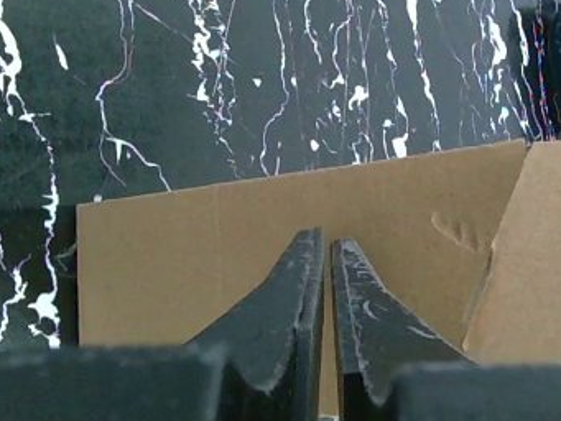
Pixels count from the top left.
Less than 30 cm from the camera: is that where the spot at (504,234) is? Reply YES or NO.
YES
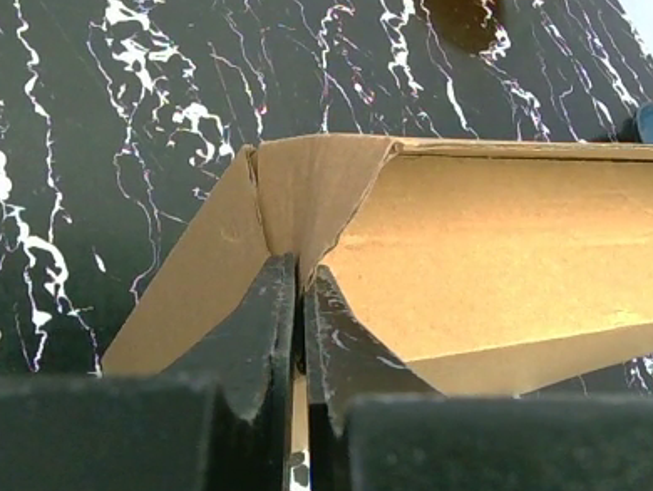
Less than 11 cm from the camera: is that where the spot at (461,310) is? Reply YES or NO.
NO
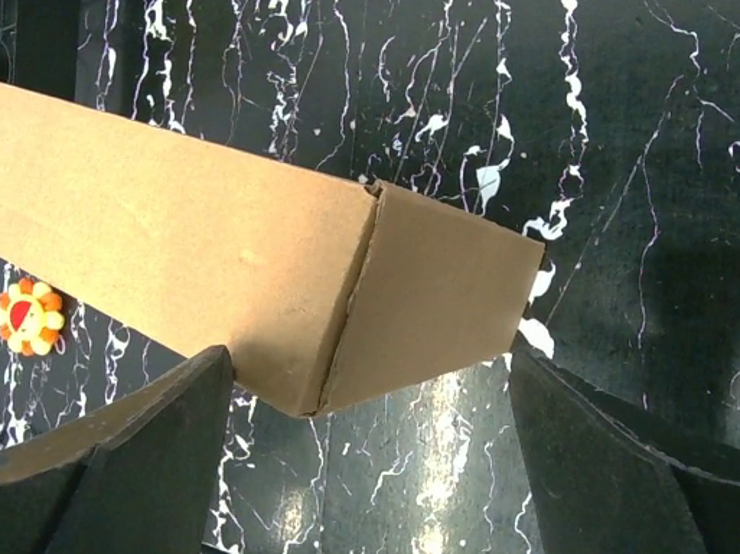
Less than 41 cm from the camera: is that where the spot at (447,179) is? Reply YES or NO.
YES
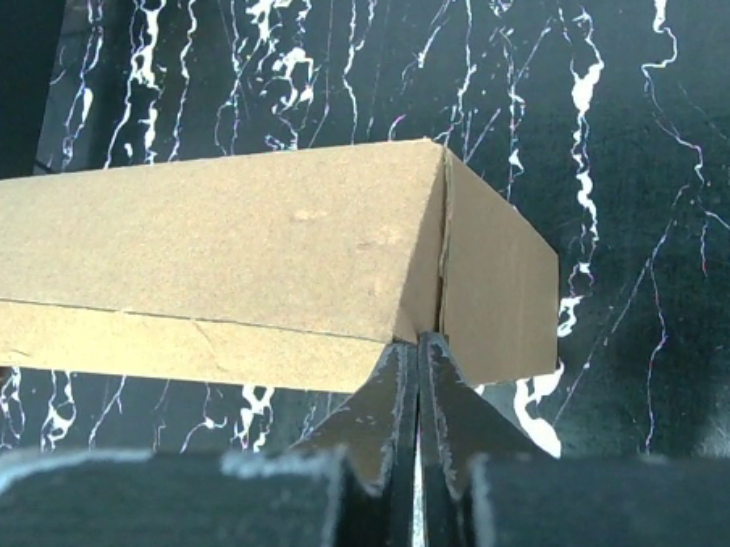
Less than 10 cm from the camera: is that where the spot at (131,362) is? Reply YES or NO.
NO
